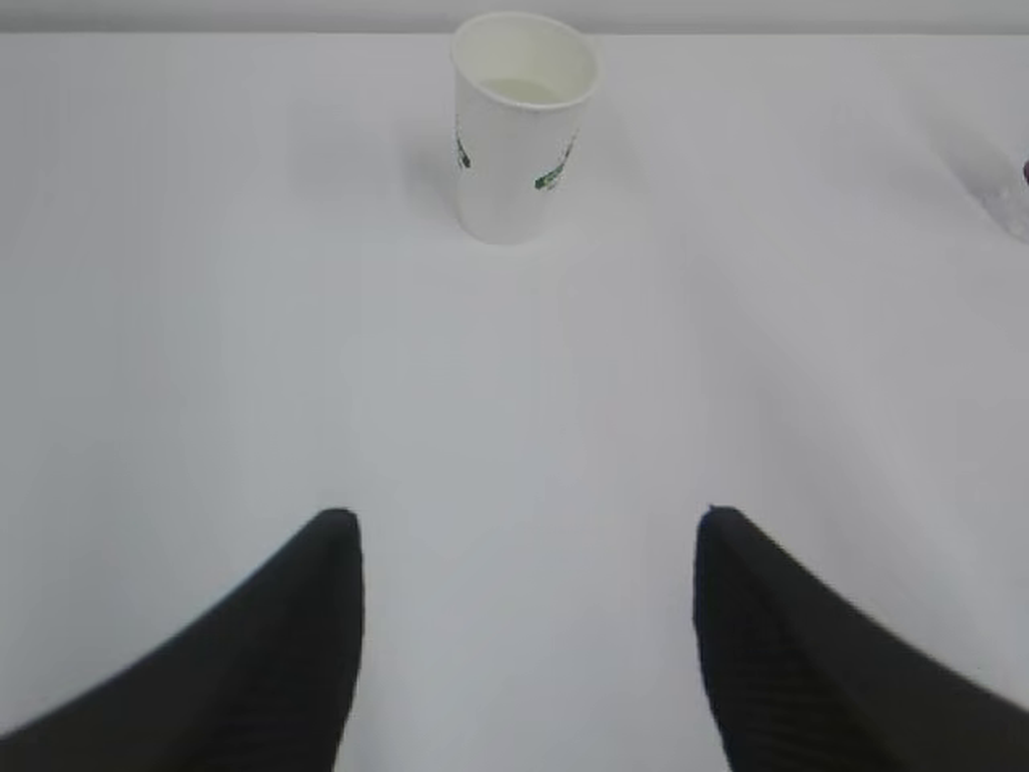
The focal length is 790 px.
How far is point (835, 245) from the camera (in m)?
0.550
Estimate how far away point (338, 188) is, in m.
0.517
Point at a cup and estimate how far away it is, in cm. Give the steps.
Location: (526, 71)
Edge pixels: (456, 129), (578, 125)
Apparent span = √((578 − 456)² + (129 − 125)²) = 122 px
Actual span ≈ 7.0 cm
Distance = focal length × actual span ÷ apparent span = 790 × 7.0 ÷ 122 = 45.3 cm
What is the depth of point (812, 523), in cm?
41.4
